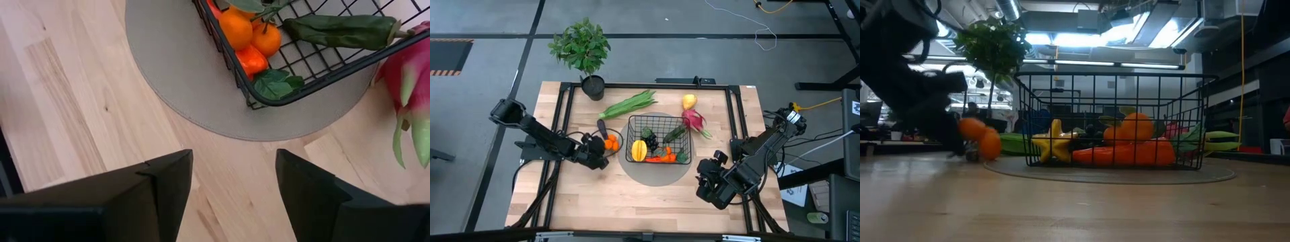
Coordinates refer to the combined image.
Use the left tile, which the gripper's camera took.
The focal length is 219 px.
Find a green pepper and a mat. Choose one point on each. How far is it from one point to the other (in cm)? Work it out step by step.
Green pepper: at (336, 28), depth ≈ 26.9 cm
Mat: at (174, 74), depth ≈ 29.5 cm
Difference across the image ≈ 21.1 cm
Depth difference = 29.5 - 26.9 = 2.6 cm
Total distance = √(difference across the image² + depth difference²) = √(21.1² + 2.6²) = 21.3 cm
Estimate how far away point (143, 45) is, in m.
0.30
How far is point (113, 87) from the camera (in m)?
0.29
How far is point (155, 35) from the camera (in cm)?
30.4
